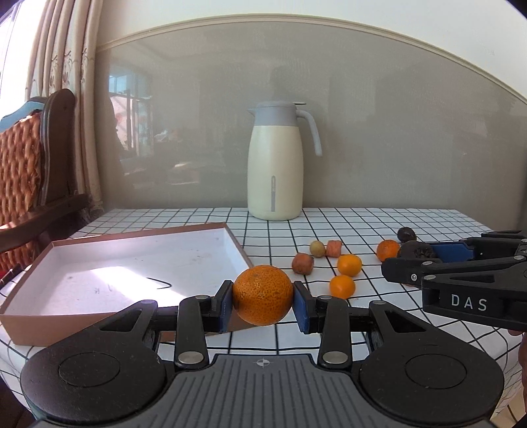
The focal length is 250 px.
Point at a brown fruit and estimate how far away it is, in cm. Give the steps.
Position in the image: (303, 262)
Edge pixels: (291, 262), (313, 265)
Apparent size = √((313 - 291)² + (265 - 262)²) = 22 px
True size ≈ 3.1 cm
Depth = focal length · true size / apparent size = 250 · 3.1 / 22 = 35.2 cm
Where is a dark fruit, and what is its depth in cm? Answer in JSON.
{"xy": [415, 252], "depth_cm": 16.2}
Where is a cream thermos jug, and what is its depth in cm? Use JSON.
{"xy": [275, 161], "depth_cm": 51.6}
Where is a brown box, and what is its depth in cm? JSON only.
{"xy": [128, 263], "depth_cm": 35.9}
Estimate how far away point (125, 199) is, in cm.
68.3
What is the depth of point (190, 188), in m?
0.67
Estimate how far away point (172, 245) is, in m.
0.40
